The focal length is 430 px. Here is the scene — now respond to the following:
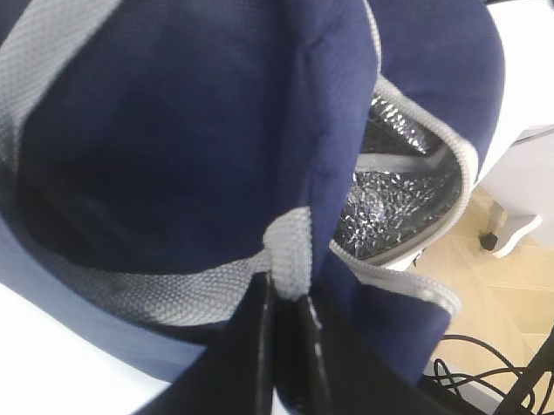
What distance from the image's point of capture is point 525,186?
3.965ft

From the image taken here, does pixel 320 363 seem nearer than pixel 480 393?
Yes

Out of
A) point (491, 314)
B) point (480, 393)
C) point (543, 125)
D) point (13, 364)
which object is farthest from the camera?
point (491, 314)

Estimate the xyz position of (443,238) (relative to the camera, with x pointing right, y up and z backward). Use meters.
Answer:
(0.496, -0.092, -1.284)

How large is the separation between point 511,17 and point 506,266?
3.698 ft

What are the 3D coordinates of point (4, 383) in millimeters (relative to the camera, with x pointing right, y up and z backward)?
(-138, -89, -222)

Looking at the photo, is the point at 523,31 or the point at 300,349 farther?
the point at 523,31

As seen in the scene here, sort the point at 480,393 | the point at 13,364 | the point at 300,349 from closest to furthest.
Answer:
1. the point at 300,349
2. the point at 13,364
3. the point at 480,393

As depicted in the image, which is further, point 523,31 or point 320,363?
point 523,31

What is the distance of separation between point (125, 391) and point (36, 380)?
0.148 feet

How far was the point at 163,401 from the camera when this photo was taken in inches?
2.64

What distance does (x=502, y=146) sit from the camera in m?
0.384

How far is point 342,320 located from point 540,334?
1.576m

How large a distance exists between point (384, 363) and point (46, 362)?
0.214 meters

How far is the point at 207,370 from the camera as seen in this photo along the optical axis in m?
0.074

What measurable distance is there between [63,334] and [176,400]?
200 millimetres

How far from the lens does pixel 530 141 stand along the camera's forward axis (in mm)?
1076

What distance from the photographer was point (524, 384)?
0.535 m

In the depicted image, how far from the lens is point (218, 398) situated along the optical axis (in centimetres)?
6.5

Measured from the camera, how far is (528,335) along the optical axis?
1.363m

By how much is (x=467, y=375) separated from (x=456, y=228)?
2.462 feet

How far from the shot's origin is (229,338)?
0.084m

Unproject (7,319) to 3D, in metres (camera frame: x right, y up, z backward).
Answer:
(-0.140, -0.058, -0.227)
